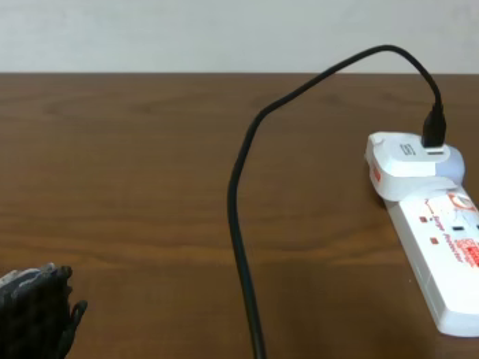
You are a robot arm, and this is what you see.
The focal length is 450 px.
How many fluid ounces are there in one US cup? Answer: 8 fluid ounces
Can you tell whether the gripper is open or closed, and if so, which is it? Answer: Can't tell from this view
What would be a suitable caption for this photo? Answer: A black cable runs from a white charging plug on a power strip across a brown wooden surface.
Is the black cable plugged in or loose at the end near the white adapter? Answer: It is plugged into the white adapter.
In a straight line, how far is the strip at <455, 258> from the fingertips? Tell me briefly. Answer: Around 24.0 centimetres, I'd say.
